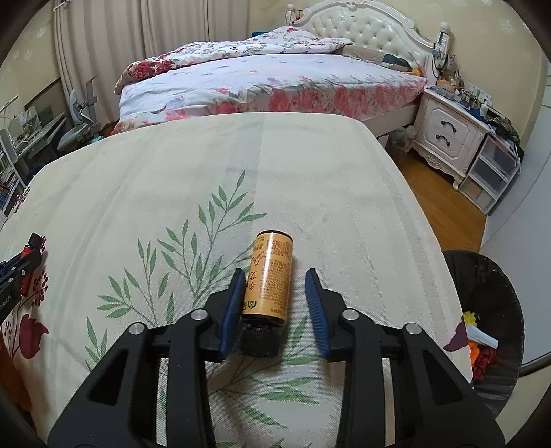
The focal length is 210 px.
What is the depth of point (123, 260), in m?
0.132
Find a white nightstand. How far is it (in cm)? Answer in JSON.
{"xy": [444, 137], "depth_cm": 101.7}
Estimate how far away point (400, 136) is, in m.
1.091
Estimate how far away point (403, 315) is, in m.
0.106
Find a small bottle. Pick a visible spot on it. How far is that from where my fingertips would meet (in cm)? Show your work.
Where the fingertips would meet: at (278, 280), depth ≈ 12.9 cm
Small bottle: at (267, 293), depth ≈ 10.2 cm
Ahead = object depth - fingertip depth = 10.2 - 12.9 = -2.7 cm
Right of the fingertips ≈ -0.6 cm
Down from the fingertips ≈ -0.1 cm
Straight-line distance = √(ahead² + right² + down²) = √((-2.7)² + (-0.6)² + (-0.1)²) = 2.8 cm
